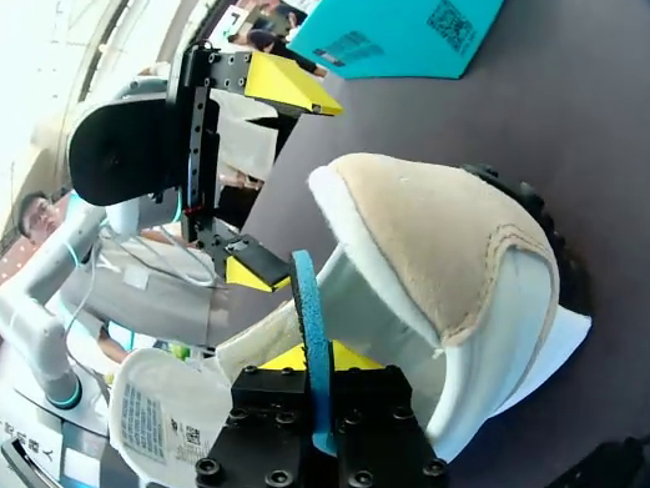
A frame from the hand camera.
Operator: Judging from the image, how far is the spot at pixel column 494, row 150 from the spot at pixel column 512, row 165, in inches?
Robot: 0.8
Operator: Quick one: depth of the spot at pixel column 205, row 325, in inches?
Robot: 35.1
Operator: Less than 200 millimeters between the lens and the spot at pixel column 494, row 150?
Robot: yes
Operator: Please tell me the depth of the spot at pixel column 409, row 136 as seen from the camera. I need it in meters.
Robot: 0.235
